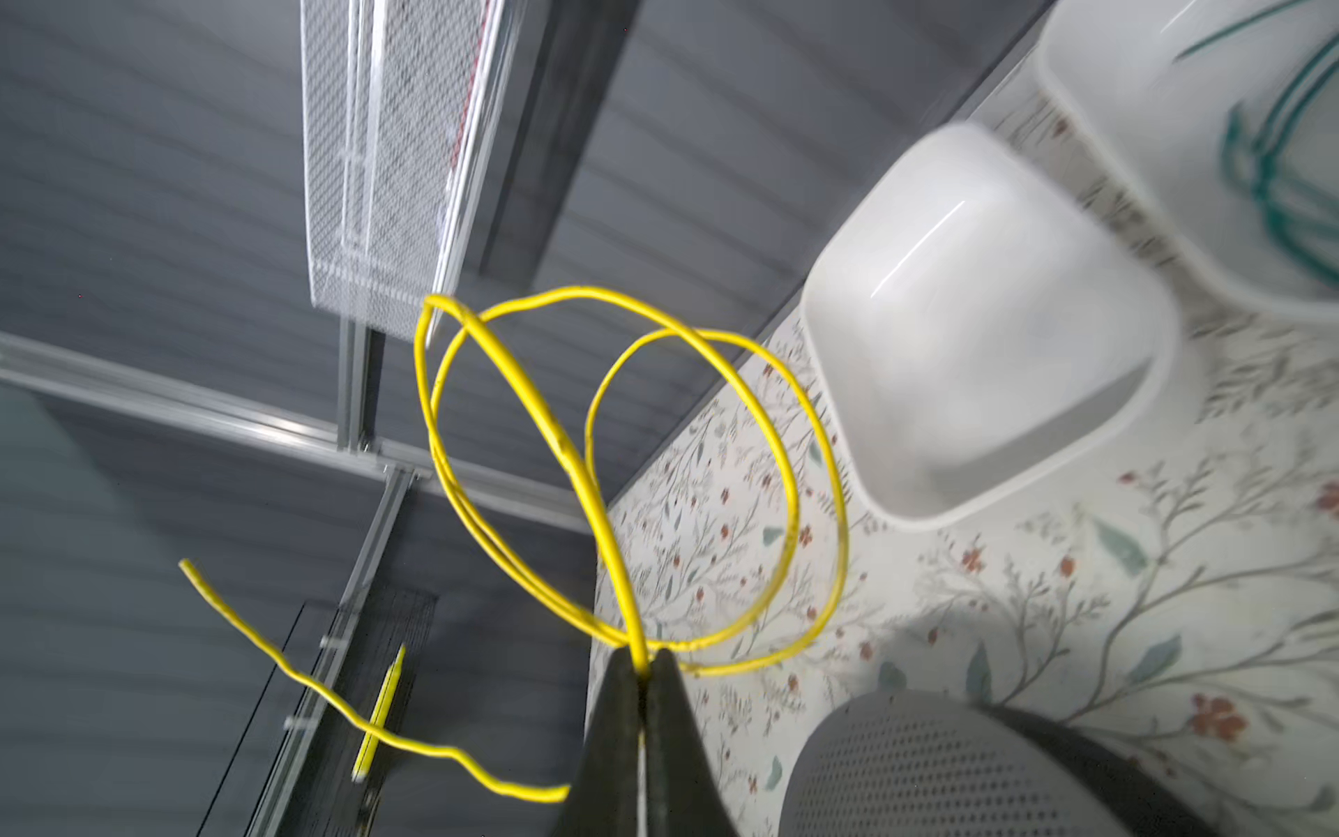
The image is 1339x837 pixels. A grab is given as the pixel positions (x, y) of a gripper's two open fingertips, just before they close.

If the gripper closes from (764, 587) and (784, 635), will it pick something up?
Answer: Yes

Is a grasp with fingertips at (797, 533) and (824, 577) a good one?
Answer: No

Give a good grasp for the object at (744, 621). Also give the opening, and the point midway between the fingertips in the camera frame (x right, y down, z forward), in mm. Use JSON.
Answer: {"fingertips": [[755, 596], [769, 645]], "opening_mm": 44, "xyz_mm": [104, 179, 423]}

